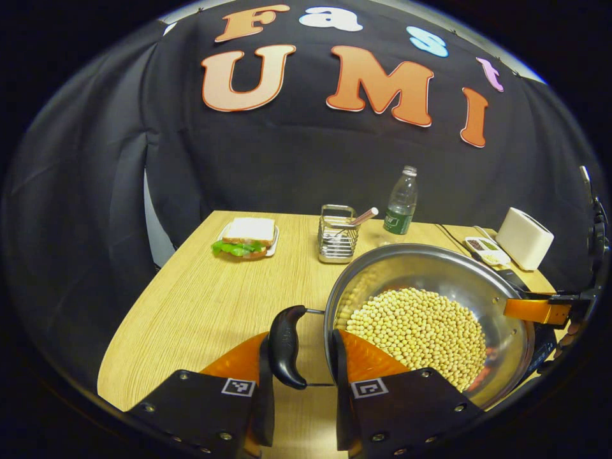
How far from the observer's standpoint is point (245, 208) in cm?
71.0

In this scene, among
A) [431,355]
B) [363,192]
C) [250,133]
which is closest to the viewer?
[431,355]

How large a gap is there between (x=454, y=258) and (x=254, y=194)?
619mm

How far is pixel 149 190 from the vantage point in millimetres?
547

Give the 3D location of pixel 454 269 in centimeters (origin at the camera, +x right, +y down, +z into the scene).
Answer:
(21.3, 6.4, 23.0)

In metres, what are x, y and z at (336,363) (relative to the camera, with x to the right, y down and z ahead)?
(0.017, 0.084, 0.090)

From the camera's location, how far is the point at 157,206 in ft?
1.921

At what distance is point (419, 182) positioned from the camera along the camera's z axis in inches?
24.78

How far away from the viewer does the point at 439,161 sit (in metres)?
0.579

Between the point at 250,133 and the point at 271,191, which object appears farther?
the point at 271,191

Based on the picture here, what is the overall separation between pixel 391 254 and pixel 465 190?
0.706 metres

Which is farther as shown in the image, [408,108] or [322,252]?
[408,108]

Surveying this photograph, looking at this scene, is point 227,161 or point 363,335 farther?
point 227,161

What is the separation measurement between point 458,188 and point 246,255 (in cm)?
79.6

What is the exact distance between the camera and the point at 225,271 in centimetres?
35.5

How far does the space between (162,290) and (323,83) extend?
2.322 ft

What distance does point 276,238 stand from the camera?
462mm

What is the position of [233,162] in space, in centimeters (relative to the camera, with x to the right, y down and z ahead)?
(-23.6, -25.1, 60.5)

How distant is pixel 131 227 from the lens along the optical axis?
0.480 m

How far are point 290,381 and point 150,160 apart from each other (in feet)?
2.495

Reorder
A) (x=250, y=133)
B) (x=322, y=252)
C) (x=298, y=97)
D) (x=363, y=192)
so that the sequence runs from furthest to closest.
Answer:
(x=363, y=192) → (x=250, y=133) → (x=298, y=97) → (x=322, y=252)

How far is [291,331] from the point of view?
120 mm

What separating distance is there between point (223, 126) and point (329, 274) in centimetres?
57.8
